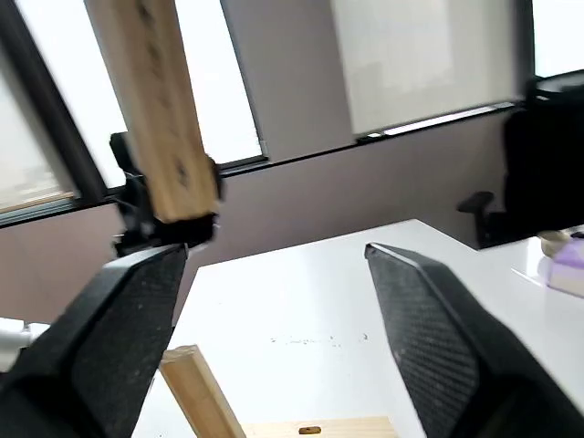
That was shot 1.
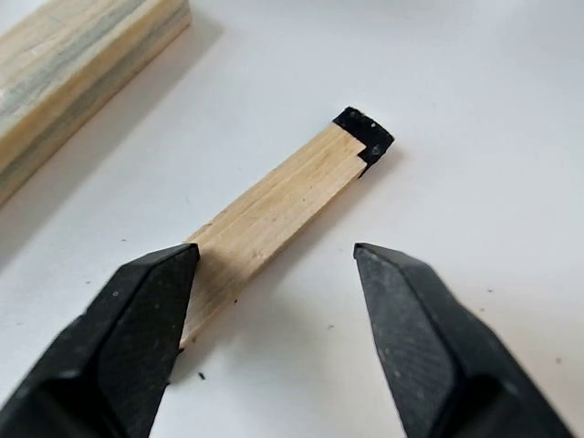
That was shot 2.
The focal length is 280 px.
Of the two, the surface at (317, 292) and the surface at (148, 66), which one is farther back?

the surface at (148, 66)

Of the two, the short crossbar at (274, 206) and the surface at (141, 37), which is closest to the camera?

the short crossbar at (274, 206)

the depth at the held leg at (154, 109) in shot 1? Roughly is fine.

around 13 cm

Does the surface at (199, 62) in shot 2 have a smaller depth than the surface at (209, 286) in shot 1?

yes

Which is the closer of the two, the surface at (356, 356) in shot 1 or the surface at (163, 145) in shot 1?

the surface at (163, 145) in shot 1

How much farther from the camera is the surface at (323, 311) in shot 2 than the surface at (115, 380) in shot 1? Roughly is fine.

4 cm

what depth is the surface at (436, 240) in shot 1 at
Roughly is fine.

around 80 cm

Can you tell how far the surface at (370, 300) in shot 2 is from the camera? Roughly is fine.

around 8 cm

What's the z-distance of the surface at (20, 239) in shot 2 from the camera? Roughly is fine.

around 11 cm

